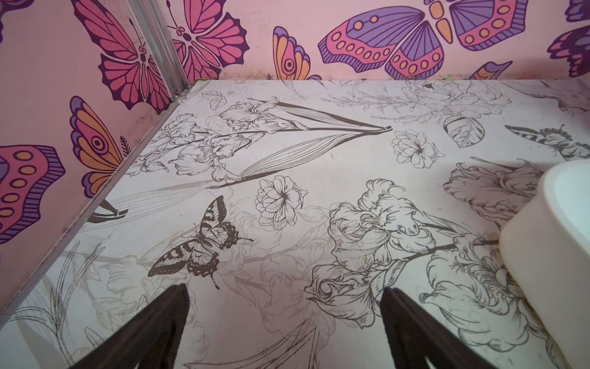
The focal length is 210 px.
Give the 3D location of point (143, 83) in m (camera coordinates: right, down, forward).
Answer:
(-0.268, -0.171, 0.383)

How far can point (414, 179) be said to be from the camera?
222 millimetres

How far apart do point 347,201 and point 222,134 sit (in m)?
0.193

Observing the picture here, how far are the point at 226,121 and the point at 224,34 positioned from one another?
154mm

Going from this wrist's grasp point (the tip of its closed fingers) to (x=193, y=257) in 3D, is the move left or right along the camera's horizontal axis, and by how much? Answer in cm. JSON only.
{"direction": "left", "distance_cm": 8.6}

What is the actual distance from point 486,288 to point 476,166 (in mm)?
131

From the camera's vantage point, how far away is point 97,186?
310mm

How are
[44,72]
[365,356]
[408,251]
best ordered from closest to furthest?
[365,356]
[408,251]
[44,72]

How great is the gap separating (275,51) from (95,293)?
37.9cm

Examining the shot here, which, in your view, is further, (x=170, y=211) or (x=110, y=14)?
(x=110, y=14)

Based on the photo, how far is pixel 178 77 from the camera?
407mm

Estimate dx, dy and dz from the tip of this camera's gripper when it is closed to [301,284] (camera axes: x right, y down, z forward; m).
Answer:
(0.011, 0.028, 0.071)

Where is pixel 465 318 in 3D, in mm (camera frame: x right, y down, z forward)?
(125, 90, 145)

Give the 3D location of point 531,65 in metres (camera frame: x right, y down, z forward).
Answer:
(0.395, -0.176, 0.335)

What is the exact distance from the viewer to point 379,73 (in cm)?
36.6

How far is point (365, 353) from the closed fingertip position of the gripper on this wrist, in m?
0.088

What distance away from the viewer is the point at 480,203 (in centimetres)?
19.9

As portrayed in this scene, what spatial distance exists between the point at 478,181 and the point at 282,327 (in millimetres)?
234

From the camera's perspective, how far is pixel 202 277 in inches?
6.90

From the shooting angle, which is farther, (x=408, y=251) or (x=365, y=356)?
(x=408, y=251)

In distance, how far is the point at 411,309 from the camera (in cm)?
8.5

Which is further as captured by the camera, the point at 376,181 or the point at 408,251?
the point at 376,181

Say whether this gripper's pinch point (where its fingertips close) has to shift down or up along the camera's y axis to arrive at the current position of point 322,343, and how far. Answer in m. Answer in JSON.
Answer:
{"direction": "down", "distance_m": 0.054}

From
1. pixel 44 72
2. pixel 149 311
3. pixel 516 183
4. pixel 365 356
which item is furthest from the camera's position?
pixel 44 72

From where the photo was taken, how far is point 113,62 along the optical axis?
33.3cm

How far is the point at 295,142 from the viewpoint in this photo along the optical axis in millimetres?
273

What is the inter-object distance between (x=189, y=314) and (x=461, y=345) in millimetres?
168
